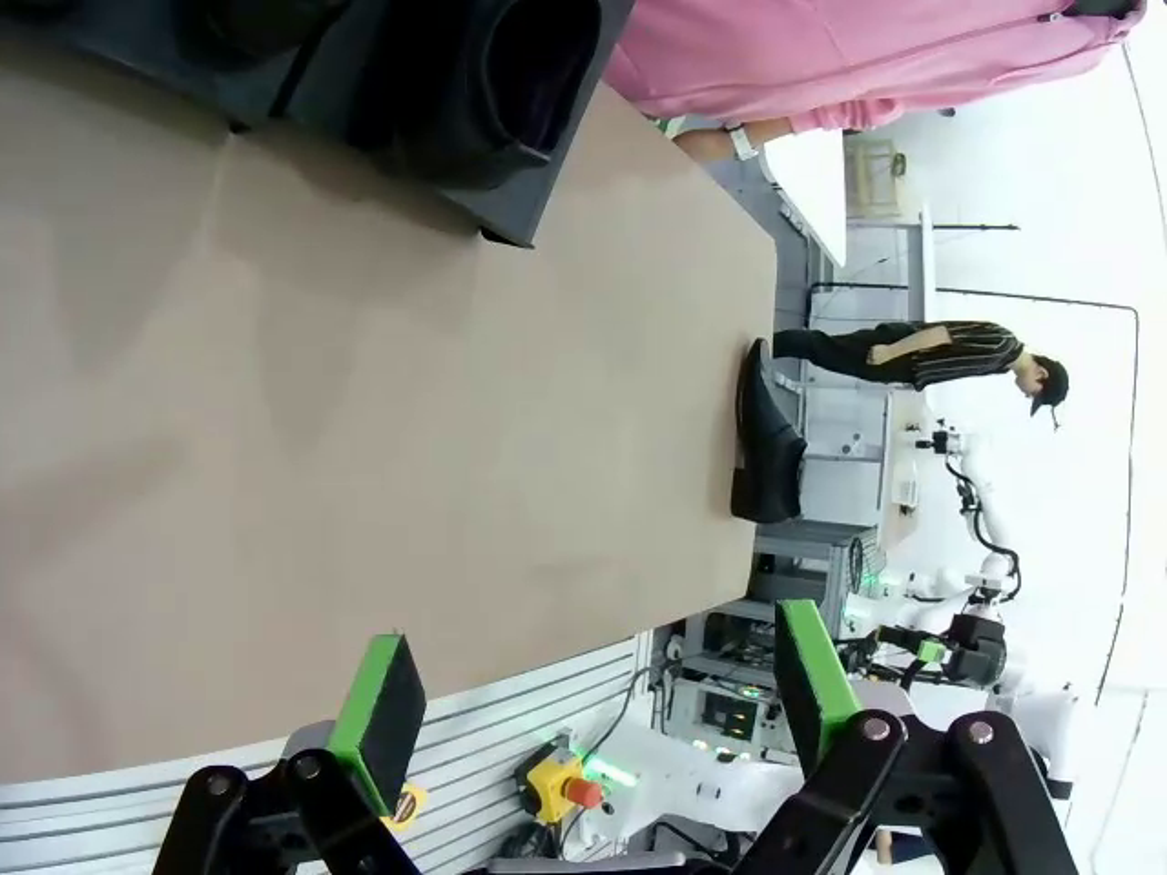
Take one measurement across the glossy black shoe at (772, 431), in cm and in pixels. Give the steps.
Physical size ~ 8.9 cm
Edge pixels: (736, 429), (797, 433)
Size in pixels = sqrt((797 - 736)**2 + (433 - 429)**2) = 61 px
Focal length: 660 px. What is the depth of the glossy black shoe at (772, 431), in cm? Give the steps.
Distance from the camera = focal length * physical size / size in pixels = 660 * 8.9 / 61 = 96.3 cm
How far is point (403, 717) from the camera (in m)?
0.127
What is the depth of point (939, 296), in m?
3.731
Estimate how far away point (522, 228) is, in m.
0.448
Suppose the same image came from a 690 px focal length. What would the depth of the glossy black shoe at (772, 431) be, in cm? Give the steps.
Distance from the camera = focal length * physical size / size in pixels = 690 * 8.9 / 61 = 100.7 cm
